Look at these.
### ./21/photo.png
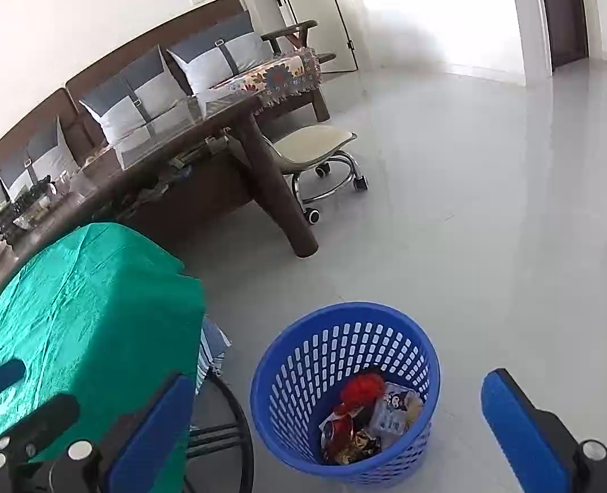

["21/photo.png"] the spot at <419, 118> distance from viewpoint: 158.4 cm
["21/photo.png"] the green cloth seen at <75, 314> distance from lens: 36.3 cm
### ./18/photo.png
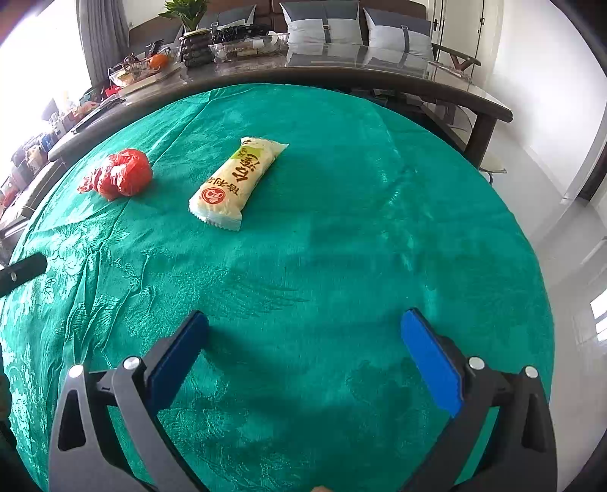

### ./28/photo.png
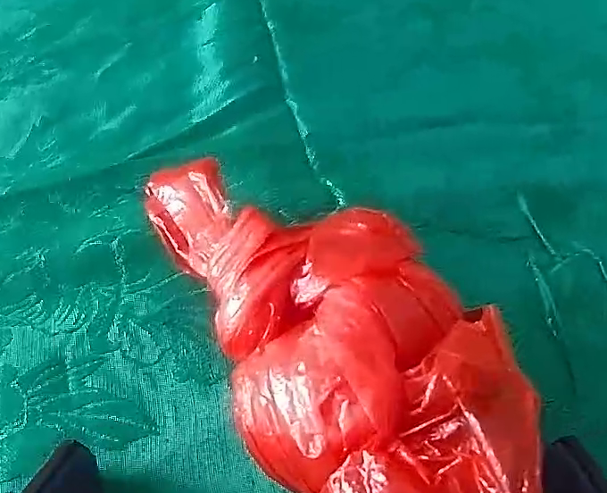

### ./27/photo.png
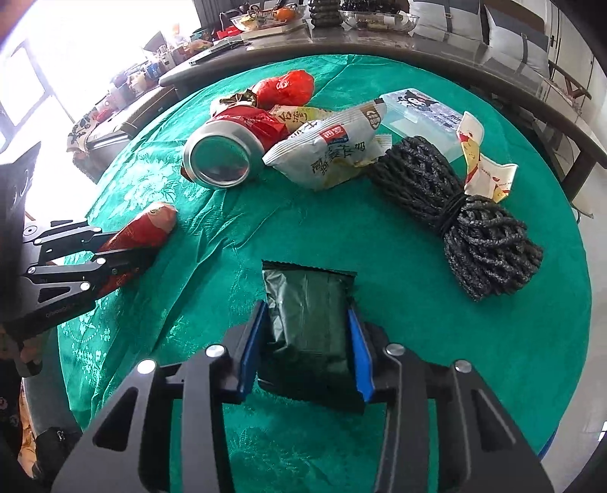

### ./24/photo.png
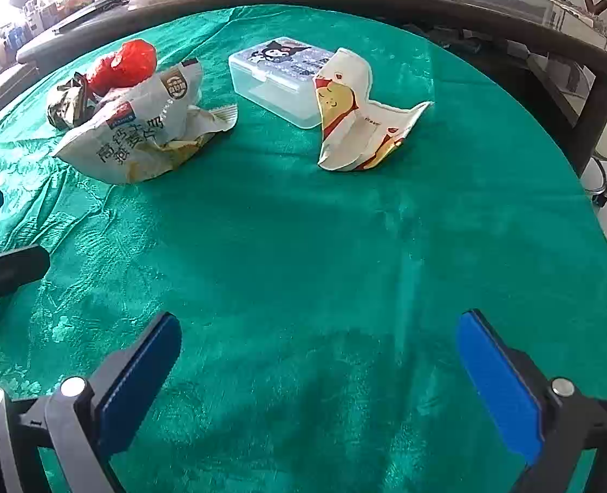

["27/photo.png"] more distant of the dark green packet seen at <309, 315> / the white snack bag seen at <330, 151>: the white snack bag
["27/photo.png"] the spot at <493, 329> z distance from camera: 10.3 cm
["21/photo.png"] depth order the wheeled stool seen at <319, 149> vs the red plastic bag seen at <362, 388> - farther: the wheeled stool
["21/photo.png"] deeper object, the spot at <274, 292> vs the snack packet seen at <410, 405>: the spot at <274, 292>
